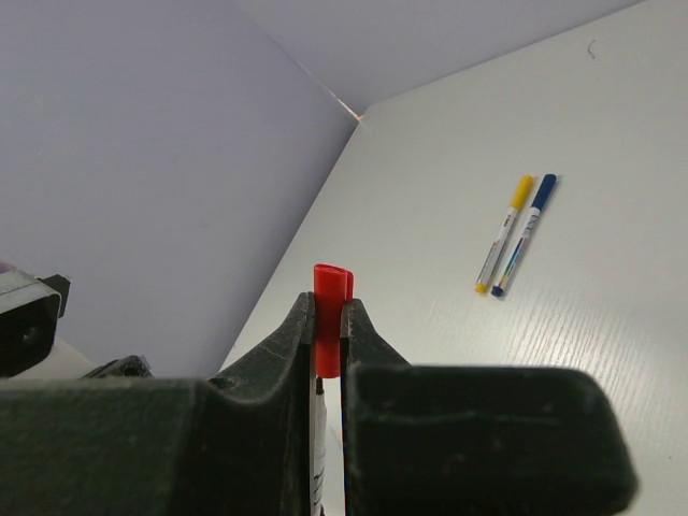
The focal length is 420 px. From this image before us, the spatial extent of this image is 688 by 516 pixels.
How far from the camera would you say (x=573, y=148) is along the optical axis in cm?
44.2

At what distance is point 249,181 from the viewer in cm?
82.2

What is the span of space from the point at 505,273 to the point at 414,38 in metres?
0.464

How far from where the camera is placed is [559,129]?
470 mm

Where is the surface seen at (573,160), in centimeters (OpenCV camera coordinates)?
(22.8, -9.7, 43.3)

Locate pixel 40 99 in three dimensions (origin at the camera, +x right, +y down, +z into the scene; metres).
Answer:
(-0.467, -0.233, 0.626)

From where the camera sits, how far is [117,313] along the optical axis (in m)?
0.699

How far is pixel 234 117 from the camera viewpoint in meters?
0.800

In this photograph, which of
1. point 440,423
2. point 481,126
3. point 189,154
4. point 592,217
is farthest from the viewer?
point 189,154

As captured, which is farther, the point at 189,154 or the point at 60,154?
the point at 189,154

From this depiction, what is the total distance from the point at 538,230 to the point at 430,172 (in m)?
0.222

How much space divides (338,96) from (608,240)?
698mm

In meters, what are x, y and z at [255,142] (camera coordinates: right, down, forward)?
(-0.189, -0.220, 0.825)

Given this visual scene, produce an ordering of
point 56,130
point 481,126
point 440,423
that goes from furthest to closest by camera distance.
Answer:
1. point 56,130
2. point 481,126
3. point 440,423

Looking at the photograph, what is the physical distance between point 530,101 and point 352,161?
366 millimetres

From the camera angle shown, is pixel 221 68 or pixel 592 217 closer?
pixel 592 217

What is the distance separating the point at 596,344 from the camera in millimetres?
322

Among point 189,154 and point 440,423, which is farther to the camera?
point 189,154

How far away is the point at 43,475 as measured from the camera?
32 millimetres

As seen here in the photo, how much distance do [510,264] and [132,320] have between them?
615mm

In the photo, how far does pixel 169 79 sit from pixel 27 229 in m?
0.333

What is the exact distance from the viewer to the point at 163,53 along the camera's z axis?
72.3cm

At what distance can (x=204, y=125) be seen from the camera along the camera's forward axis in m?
0.768
